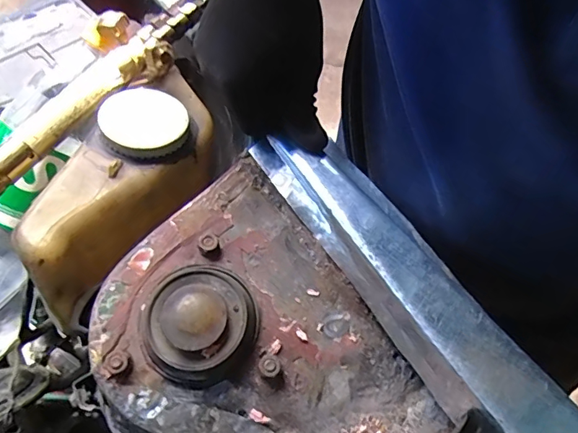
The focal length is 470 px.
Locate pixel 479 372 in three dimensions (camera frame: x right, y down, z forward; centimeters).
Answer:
(11.4, 9.3, 27.3)

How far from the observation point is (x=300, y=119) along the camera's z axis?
369mm

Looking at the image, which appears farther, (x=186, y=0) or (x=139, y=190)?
(x=186, y=0)

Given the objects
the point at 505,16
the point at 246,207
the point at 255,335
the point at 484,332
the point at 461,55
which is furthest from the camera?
the point at 246,207

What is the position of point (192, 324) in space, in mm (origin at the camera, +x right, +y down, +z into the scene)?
(-60, 67, 293)

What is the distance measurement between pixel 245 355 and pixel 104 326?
0.315ft

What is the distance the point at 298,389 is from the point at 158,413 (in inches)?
3.54

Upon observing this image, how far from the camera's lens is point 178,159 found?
0.39m

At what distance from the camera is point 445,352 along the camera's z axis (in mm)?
281

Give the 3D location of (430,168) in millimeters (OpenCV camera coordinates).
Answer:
(95, -32, 310)

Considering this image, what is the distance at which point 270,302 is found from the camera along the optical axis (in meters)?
0.33

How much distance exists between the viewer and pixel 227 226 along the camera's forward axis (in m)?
0.35

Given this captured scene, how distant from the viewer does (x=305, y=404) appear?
0.31 metres

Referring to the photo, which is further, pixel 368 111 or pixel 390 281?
pixel 368 111

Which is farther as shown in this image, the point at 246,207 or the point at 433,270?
the point at 246,207

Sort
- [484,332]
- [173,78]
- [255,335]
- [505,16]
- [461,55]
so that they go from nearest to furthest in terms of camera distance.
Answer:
[505,16] < [461,55] < [484,332] < [255,335] < [173,78]

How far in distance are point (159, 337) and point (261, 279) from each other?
8.0 centimetres

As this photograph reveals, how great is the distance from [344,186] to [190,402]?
18.4 centimetres

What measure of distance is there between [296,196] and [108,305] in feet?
0.51

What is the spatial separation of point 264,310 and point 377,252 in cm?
8.9

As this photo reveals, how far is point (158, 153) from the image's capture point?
0.38 metres

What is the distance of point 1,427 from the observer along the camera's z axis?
397 mm

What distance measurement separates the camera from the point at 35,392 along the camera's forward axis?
0.45 metres
